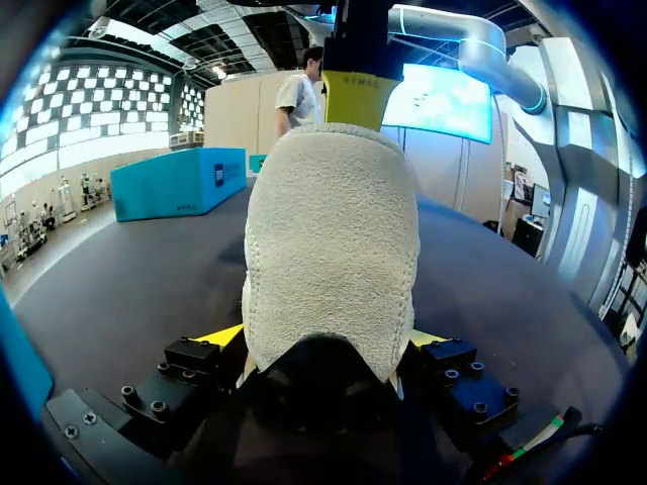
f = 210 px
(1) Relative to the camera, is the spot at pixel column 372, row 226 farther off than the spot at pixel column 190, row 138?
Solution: No
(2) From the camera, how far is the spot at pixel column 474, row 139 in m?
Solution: 1.28
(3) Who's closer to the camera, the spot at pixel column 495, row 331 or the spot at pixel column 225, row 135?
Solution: spot at pixel column 495, row 331
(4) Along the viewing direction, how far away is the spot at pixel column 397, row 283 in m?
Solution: 0.07
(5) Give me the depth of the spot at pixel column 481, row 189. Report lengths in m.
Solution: 2.07
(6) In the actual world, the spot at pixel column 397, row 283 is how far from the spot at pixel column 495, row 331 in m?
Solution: 0.15
